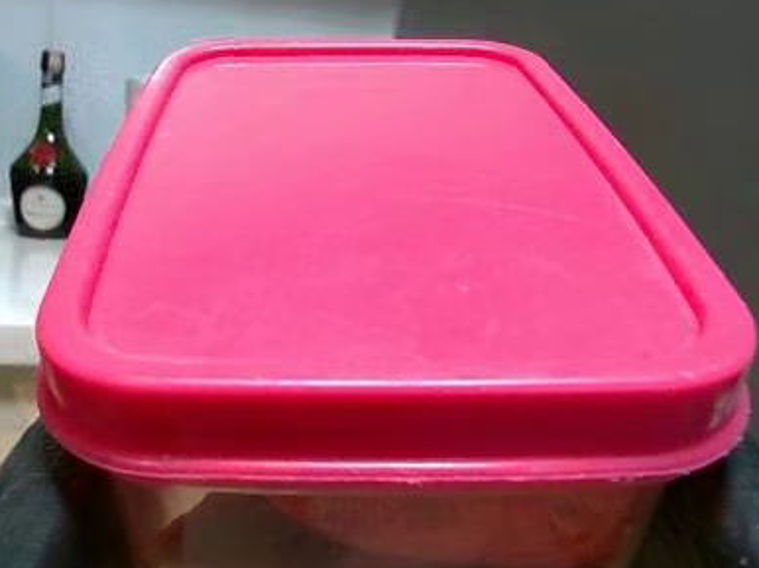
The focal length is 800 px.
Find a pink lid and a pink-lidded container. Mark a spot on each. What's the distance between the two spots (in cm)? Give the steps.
Pink lid: pixel (356, 264), depth ≈ 7.6 cm
Pink-lidded container: pixel (390, 348), depth ≈ 6.4 cm
Offset across the image ≈ 0.8 cm
Depth offset = 7.6 − 6.4 = 1.2 cm
Straight-line distance = √(offset across the image² + depth offset²) = √(0.8² + 1.2²) = 1.4 cm
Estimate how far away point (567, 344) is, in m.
0.064
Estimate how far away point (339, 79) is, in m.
0.118
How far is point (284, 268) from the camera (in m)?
0.076
